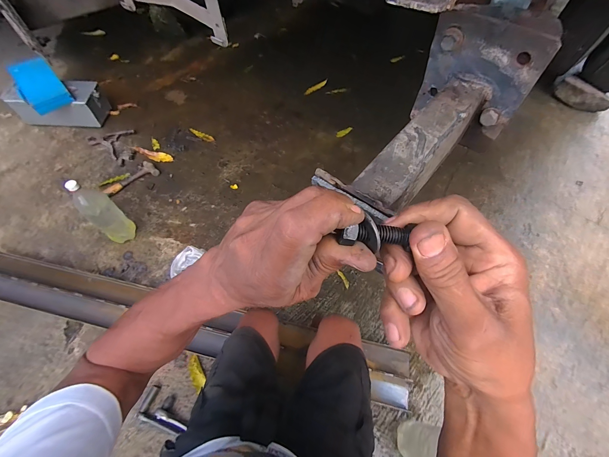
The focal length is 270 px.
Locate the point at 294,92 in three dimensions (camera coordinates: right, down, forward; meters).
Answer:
(-0.056, -0.738, 1.472)

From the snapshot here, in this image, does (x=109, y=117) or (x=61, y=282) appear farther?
(x=109, y=117)

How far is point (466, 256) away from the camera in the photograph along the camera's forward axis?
16.4 centimetres

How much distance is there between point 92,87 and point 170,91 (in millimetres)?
338

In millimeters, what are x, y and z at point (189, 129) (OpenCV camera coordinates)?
(-540, -465, 1277)

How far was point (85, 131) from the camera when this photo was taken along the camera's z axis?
1234 millimetres

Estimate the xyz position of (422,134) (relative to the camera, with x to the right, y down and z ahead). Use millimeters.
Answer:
(138, -110, 314)

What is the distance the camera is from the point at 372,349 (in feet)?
2.571

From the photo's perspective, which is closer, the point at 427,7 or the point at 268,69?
the point at 427,7

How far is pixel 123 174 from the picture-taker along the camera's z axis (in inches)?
44.66

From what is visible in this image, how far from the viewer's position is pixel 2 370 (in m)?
0.790

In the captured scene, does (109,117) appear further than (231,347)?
Yes

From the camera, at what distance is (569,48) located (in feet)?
4.568

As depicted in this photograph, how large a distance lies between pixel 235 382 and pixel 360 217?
1.811ft

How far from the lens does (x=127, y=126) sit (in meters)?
1.271

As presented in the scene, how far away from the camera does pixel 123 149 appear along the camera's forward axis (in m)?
1.189

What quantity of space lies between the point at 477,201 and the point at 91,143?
172.3 cm

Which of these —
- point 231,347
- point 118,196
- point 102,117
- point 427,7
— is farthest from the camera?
point 102,117

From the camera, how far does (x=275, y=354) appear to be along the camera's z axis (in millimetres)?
683

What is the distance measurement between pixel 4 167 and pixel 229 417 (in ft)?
4.400

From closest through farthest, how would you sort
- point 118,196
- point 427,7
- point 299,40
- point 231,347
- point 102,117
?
1. point 427,7
2. point 231,347
3. point 118,196
4. point 102,117
5. point 299,40

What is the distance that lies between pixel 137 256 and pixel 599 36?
2214 millimetres

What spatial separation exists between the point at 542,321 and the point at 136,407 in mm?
1259
